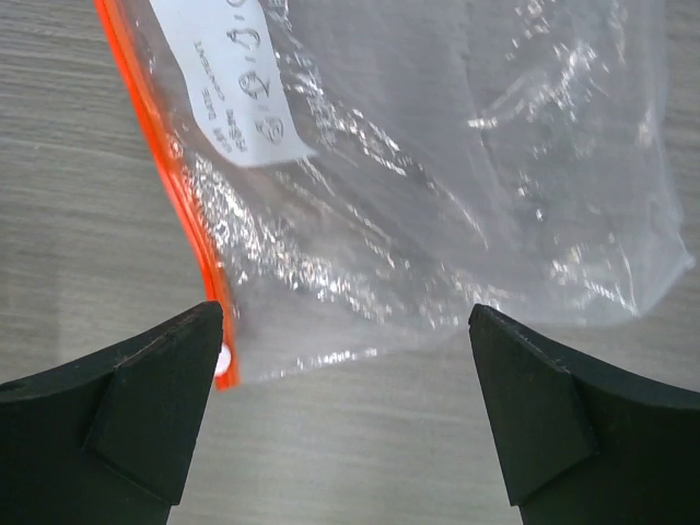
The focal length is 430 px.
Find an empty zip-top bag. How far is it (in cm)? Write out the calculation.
Pixel: (438, 164)
Edges: (169, 193), (661, 136)
Size in pixels = √((661 − 169)² + (193 − 136)²) = 495 px
Physical size ≈ 25.8 cm
Depth = focal length × physical size ÷ size in pixels = 430 × 25.8 ÷ 495 = 22.4 cm
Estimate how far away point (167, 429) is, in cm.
10.7
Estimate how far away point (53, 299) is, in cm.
24.0
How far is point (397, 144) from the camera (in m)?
0.22
